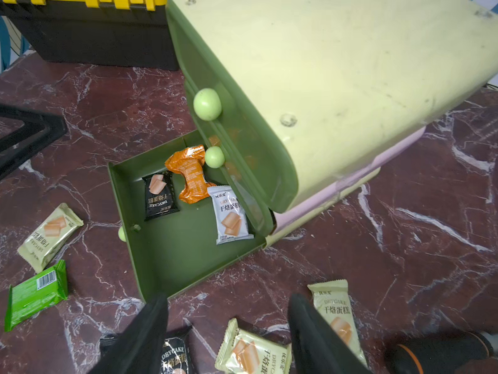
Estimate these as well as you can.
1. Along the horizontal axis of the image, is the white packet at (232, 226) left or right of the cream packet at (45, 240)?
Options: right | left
right
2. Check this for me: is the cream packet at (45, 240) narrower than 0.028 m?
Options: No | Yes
No
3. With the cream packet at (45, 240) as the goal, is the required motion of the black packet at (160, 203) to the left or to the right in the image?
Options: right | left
left
